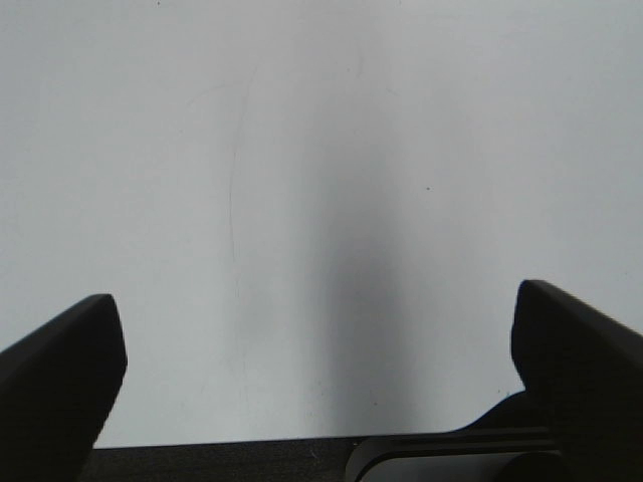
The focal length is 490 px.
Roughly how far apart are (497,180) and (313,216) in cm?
12.1

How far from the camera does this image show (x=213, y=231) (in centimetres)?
31.3

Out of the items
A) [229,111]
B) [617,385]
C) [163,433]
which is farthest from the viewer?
[229,111]

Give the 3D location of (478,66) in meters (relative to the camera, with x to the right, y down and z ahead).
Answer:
(0.107, -0.103, 0.336)

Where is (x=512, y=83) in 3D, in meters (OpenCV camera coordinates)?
(0.129, -0.091, 0.334)

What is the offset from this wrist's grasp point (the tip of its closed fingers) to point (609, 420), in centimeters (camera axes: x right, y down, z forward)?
(5.2, 0.4, -3.1)

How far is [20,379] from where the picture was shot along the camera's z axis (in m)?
0.08

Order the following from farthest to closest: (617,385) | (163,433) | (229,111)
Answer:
(229,111) → (163,433) → (617,385)

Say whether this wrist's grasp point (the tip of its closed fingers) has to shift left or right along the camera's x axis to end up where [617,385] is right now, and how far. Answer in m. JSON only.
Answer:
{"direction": "right", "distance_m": 0.052}

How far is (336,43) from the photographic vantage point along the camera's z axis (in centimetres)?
33.9

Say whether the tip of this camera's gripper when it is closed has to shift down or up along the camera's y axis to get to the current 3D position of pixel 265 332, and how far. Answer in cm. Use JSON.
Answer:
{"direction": "down", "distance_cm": 3.7}

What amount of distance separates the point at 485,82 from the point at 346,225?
5.33 inches

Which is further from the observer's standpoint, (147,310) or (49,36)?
(49,36)

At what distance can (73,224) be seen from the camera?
31.2 cm

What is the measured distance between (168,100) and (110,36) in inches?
2.43

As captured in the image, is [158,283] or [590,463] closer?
[590,463]

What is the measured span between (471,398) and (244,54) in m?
0.26

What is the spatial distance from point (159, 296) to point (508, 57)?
0.28 metres

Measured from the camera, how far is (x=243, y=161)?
1.058 ft

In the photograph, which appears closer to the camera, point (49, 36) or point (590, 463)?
point (590, 463)

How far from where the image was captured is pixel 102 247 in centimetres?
31.0

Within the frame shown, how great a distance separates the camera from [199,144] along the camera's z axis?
1.064 ft

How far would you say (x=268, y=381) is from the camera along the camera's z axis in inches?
11.63

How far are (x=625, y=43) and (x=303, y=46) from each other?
21.9cm

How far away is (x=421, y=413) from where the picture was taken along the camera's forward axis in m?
0.29

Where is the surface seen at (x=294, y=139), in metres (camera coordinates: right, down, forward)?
(-0.016, -0.053, 0.326)

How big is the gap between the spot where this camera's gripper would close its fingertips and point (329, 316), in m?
0.18
